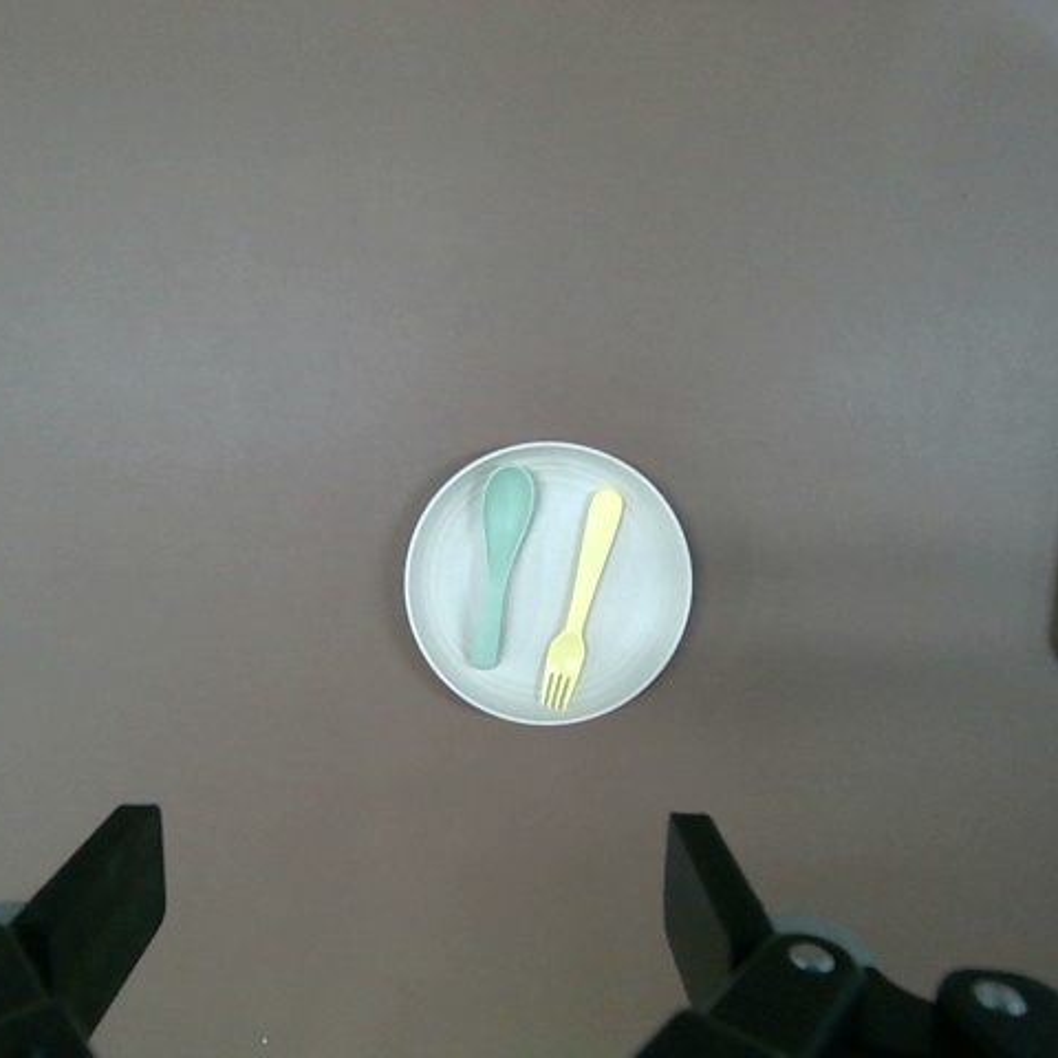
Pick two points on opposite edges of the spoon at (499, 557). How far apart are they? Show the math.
Physical size ~ 14.7 cm
Edge pixels: (481, 669), (515, 467)
Size in pixels = sqrt((515 - 481)**2 + (669 - 467)**2) = 205 px
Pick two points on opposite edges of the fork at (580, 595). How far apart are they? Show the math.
Physical size ~ 16.1 cm
Edge pixels: (552, 707), (608, 489)
Size in pixels = sqrt((608 - 552)**2 + (707 - 489)**2) = 225 px
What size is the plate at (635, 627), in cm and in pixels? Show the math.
Physical size ~ 19.9 cm
Edge pixels: (406, 584), (691, 584)
Size in pixels = 691 - 406 = 285 px
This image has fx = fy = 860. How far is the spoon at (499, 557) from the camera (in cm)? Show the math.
Distance from the camera = focal length * physical size / size in pixels = 860 * 14.7 / 205 = 61.7 cm
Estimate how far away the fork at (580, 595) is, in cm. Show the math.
Distance from the camera = focal length * physical size / size in pixels = 860 * 16.1 / 225 = 61.5 cm
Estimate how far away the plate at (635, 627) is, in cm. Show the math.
Distance from the camera = focal length * physical size / size in pixels = 860 * 19.9 / 285 = 60.0 cm
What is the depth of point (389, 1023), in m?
0.653
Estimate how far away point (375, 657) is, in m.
0.627
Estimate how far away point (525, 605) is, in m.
0.617
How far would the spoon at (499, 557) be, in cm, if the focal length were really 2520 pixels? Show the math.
Distance from the camera = focal length * physical size / size in pixels = 2520 * 14.7 / 205 = 180.7 cm
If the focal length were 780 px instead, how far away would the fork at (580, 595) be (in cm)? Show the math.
Distance from the camera = focal length * physical size / size in pixels = 780 * 16.1 / 225 = 55.8 cm
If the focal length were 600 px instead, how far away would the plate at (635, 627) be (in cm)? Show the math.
Distance from the camera = focal length * physical size / size in pixels = 600 * 19.9 / 285 = 41.9 cm
